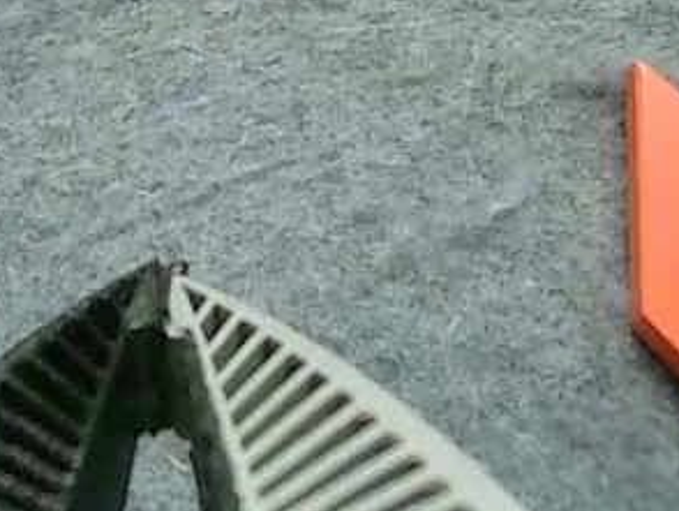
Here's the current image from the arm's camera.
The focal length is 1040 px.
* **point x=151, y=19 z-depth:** 8 inches
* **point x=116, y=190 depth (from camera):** 8 inches
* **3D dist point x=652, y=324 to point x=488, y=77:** 2 inches
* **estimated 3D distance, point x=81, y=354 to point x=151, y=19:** 4 inches
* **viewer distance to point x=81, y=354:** 4 inches
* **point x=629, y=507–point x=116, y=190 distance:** 4 inches
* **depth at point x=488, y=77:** 8 inches
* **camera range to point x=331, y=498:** 3 inches
